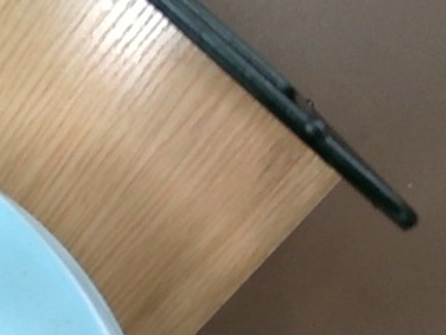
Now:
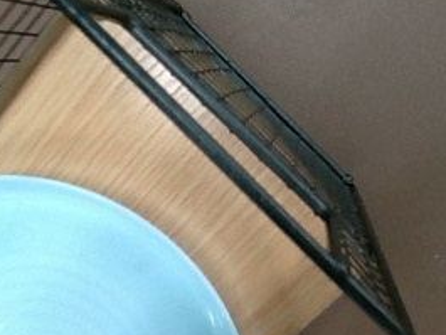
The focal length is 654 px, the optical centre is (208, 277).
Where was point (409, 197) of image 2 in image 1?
[376, 121]
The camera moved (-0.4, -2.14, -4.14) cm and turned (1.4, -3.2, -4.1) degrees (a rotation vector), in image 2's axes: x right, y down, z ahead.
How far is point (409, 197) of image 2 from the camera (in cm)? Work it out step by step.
Match in image 1: (376, 121)
Lens distortion: small
Without the rotation = (376, 121) rotated by (-1.4, 3.2, 4.1) degrees = (425, 149)
Shift in y = 149 - 197 = -48 px
Pixels from centre = 149 - 277 = -128 px
Depth = (focal length * move down - pixels from centre * move ahead) / shift = (654 * (-2.14) - (-128) * (-4.14)) / (-48) = (-1399.56 - 529.92) / (-48) = -1929.48 / (-48) = 40.2 cm
